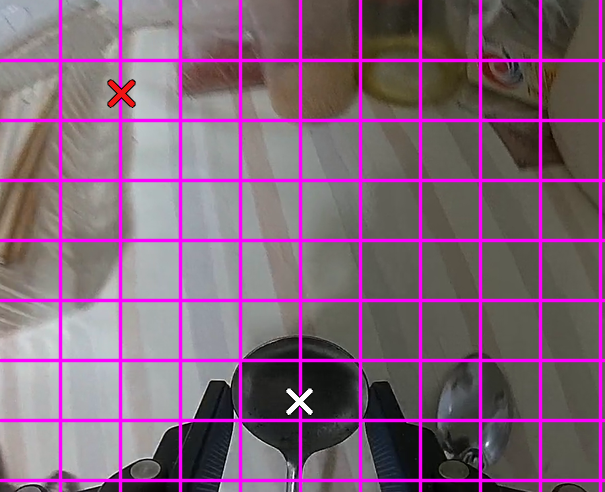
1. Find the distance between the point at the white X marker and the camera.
10.2 centimetres, roughly.
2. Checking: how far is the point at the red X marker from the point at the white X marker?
Estimated: 27.9 centimetres.
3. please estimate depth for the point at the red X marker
Around 28.2 centimetres.
